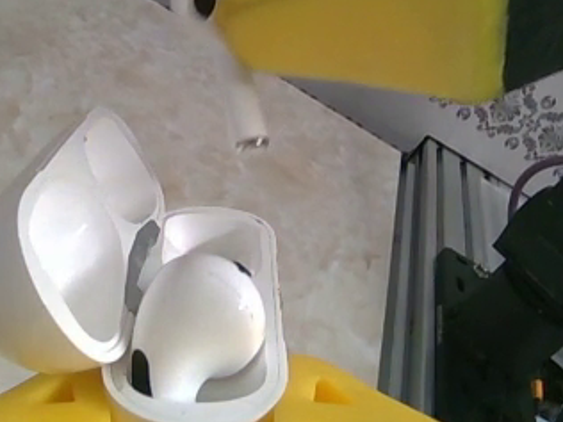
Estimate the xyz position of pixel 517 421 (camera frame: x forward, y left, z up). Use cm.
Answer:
(48.3, -14.8, -13.3)

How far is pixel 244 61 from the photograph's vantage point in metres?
0.10

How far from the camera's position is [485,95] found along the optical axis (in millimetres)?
99

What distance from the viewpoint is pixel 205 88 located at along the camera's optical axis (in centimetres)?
61.1

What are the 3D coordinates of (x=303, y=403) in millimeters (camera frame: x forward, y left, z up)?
(79, -2, -21)

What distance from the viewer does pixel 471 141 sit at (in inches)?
30.91

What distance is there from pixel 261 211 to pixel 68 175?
1.406 feet

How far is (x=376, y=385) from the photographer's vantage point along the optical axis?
1.466ft

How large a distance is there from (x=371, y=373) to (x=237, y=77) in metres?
0.37

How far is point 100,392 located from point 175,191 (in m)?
0.41

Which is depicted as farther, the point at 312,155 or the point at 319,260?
the point at 312,155

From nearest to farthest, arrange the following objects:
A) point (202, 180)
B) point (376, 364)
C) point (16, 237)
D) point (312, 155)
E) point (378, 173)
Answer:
point (16, 237) < point (376, 364) < point (202, 180) < point (312, 155) < point (378, 173)

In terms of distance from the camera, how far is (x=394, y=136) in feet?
2.62

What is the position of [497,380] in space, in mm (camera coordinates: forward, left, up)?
(498, -141, -111)

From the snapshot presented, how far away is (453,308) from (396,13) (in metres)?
0.47

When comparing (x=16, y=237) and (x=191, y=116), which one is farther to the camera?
(x=191, y=116)

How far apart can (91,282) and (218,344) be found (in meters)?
0.02

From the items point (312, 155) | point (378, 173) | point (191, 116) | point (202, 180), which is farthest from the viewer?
point (378, 173)

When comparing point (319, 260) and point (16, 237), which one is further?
point (319, 260)

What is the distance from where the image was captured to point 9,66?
1.575 ft

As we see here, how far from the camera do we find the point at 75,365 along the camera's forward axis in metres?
0.07

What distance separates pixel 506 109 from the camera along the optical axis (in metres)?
0.76

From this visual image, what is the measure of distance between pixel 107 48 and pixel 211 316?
1.747ft
